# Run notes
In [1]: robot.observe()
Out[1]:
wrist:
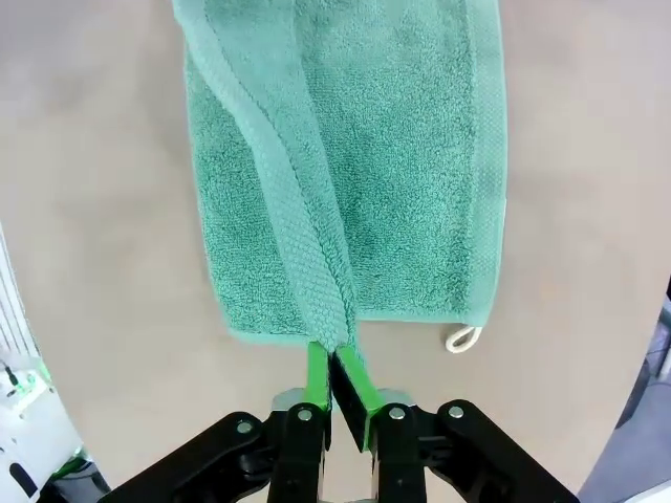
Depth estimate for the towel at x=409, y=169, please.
221 millimetres
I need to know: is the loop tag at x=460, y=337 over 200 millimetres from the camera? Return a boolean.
true
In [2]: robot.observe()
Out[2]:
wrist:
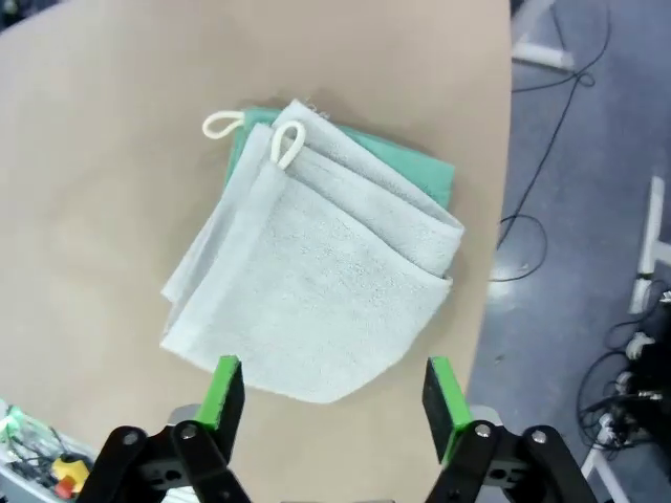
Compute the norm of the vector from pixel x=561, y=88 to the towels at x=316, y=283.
1223 millimetres
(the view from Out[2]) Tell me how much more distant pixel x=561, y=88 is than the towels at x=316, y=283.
754 millimetres
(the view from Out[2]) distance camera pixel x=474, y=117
274 millimetres
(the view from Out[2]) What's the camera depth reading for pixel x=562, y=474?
70 millimetres
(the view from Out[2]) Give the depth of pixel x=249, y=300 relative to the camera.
266 millimetres
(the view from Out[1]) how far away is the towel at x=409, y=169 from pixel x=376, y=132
30 millimetres
